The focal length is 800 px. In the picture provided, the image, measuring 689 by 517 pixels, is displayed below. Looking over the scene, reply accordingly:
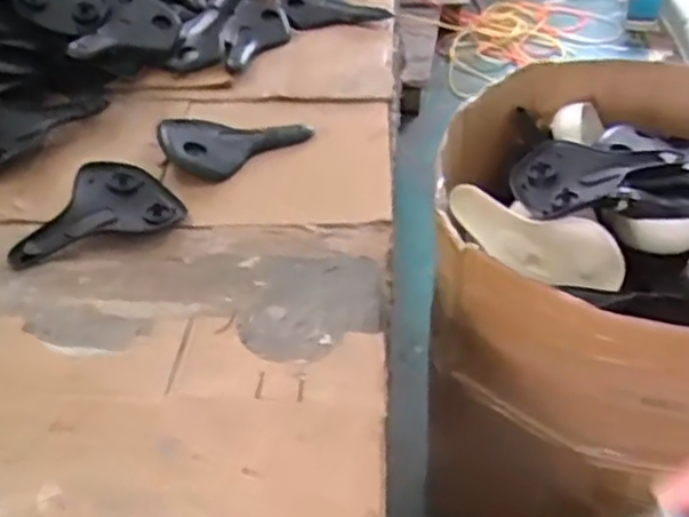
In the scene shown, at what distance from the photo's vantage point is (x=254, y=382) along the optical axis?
2.887 feet

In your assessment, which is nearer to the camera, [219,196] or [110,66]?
[219,196]

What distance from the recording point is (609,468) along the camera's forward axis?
1059 mm

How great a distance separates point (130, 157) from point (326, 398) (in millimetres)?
644

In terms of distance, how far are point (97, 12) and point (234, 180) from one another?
1.589 ft

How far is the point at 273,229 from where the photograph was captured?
1162 mm

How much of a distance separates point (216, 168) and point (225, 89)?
27.6cm

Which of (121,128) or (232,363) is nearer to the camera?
(232,363)

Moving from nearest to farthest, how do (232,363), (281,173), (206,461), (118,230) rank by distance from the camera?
1. (206,461)
2. (232,363)
3. (118,230)
4. (281,173)

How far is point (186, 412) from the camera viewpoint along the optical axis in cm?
85.4

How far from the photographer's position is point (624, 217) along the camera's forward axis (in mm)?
1209

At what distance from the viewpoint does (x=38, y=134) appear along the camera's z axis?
131.2 cm

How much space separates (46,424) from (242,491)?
22.9 cm

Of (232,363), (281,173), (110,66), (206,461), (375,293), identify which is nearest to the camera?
(206,461)

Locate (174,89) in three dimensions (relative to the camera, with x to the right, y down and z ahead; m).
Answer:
(-0.320, -0.317, 1.483)

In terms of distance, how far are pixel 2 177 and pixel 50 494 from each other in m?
0.687

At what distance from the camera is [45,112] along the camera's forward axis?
4.542 feet

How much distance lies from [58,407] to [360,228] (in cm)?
50.2

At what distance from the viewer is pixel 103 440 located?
81.9cm

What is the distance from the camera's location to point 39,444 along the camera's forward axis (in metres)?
0.818

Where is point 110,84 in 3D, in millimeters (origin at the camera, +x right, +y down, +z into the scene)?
(-438, -326, 1474)

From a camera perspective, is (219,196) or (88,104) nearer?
(219,196)

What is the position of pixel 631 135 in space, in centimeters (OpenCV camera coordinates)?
(45.5, -19.5, 126.5)
